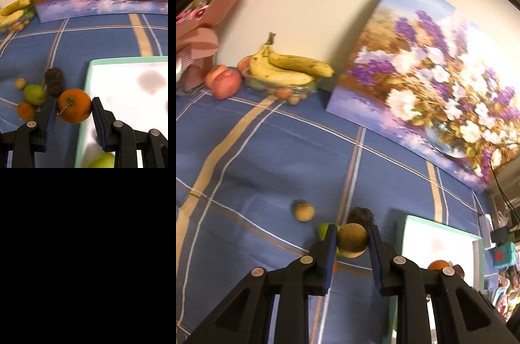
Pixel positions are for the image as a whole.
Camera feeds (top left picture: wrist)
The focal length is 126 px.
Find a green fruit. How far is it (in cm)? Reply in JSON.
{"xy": [34, 94], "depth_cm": 20.7}
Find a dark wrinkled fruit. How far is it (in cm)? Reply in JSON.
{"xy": [55, 82], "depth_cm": 22.3}
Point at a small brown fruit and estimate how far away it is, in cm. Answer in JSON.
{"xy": [20, 83], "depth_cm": 25.0}
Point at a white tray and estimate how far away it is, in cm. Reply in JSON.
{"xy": [151, 59], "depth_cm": 19.2}
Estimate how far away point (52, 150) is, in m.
0.170
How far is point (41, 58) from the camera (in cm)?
29.7
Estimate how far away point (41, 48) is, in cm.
32.0
